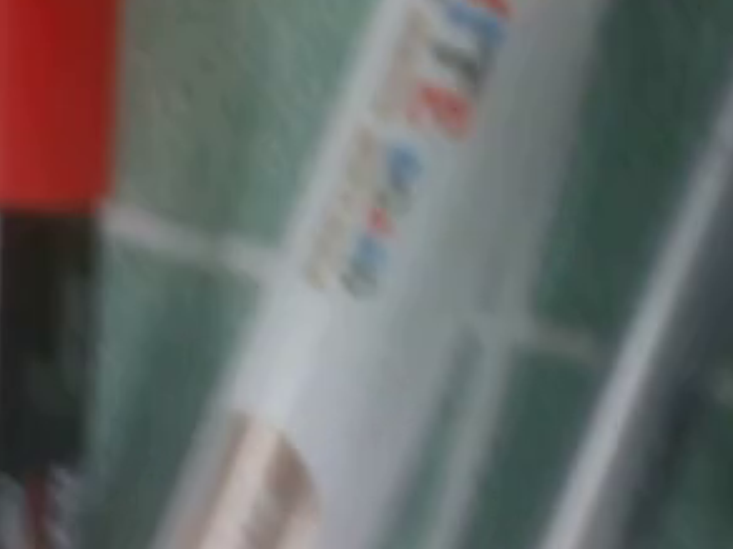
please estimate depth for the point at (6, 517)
Maybe 0.141 m.
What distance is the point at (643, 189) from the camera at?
Somewhere near 0.131 m.
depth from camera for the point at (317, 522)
That's 0.127 m.
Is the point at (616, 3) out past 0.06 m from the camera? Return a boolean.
true
